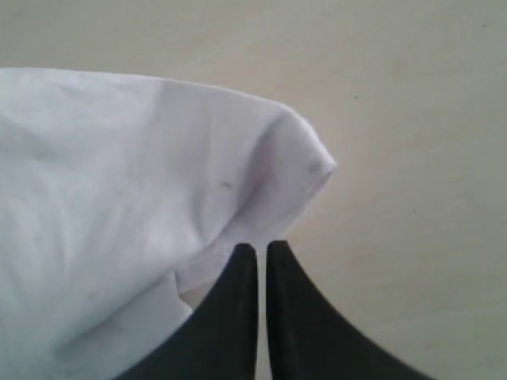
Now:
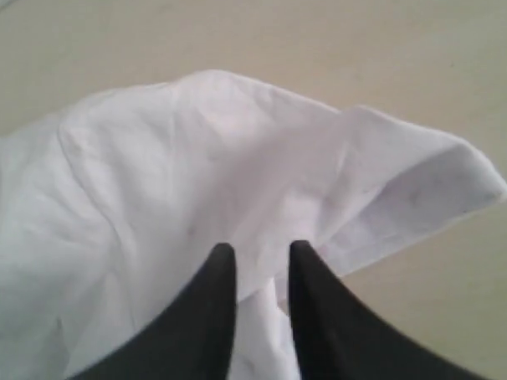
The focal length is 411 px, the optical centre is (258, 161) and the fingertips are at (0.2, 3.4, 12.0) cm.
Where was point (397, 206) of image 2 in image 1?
[266, 193]
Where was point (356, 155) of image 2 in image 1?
[209, 135]
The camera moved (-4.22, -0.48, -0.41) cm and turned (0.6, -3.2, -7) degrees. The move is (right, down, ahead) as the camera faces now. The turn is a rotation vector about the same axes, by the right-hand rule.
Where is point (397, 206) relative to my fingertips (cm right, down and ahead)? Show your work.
Same point in image 1: (266, 193)
Lens distortion: small
Without the rotation = (266, 193) rotated by (-0.6, 3.2, 7) degrees = (285, 200)
Shift in x = 285 - 397 = -112 px
Pixels from centre = 285 - 258 = 27 px
Depth = (focal length × move right - pixels from centre × move ahead) / shift = (411 × (-4.22) - 27 × (-0.41)) / (-112) = (-1734.42 - (-11.07)) / (-112) = -1723.35 / (-112) = 15.4 cm
Right of the camera = (x - centre x) × depth / focal length = (397 - 258) × 15.4 / 411 = 5.2 cm
Down from the camera = (y - centre y) × depth / focal length = (206 - 161) × 15.4 / 411 = 1.7 cm
From the fingertips = (right, down, depth) - fingertips = (5.2, 1.7, 15.4) - (0.2, 3.4, 12.0) = (5.0, -1.7, 3.4) cm
Between the fingers? no
